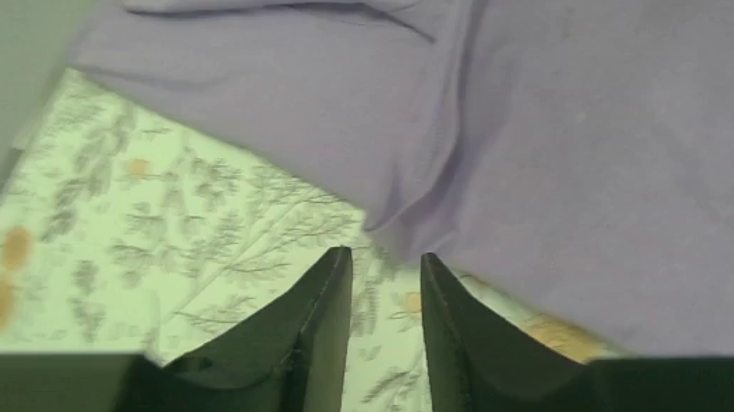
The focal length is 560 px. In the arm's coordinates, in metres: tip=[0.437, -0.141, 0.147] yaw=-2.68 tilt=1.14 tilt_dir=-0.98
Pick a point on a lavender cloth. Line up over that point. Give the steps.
Lavender cloth: pixel (585, 95)
Spot straight below the gripper: (456, 295)
Offset right in the image ≈ 0.068 m
Offset up in the image ≈ 0.098 m
Image right, in the arm's axes = (cos(yaw), sin(yaw)) = (cos(-2.68), sin(-2.68)) = (-0.895, -0.445)
Image up, in the arm's axes = (-sin(yaw), cos(yaw)) = (0.445, -0.895)
Move = offset right × image right + offset up × image up = 0.068 × (-0.895, -0.445) + 0.098 × (0.445, -0.895) = (-0.017, -0.118) m
Goal = tip + move = (0.437, -0.141) + (-0.017, -0.118) = (0.420, -0.259) m
Distance to move = √((-0.017)² + (-0.118)²) = 0.119 m
Lined up before moving (within 0.02 m)? 0.119 ≥ 0.02, so no
